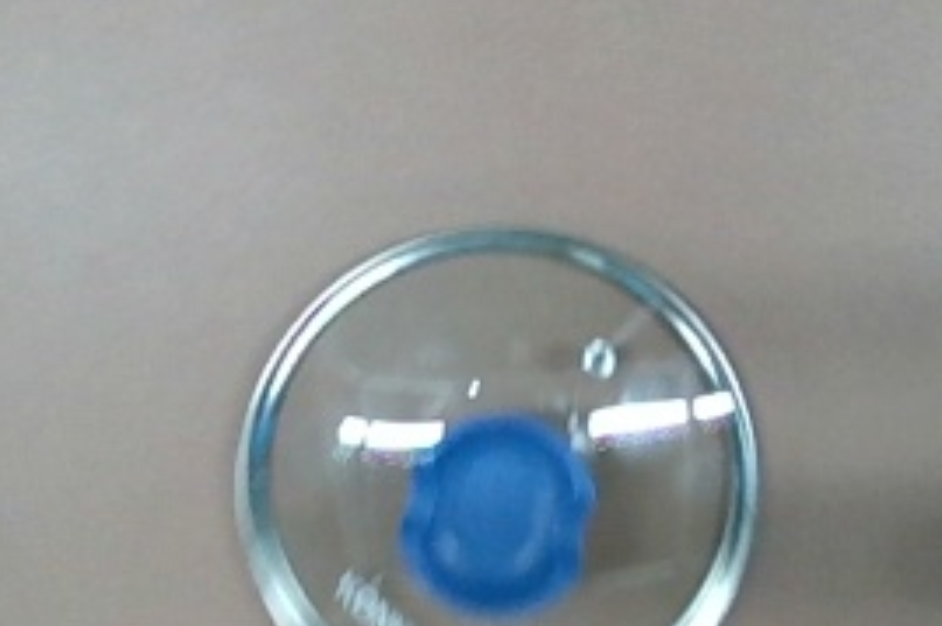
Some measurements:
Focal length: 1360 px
**Question:** At what distance from the camera does the blue knob at (506, 487) appear in mm? Say it as you would aloud.
**Answer:** three hundred ninety-nine millimetres

**Question:** How wide should I open the fingers to get around the blue knob at (506, 487) in mm? Say it as you would aloud.
**Answer:** fifty-two millimetres

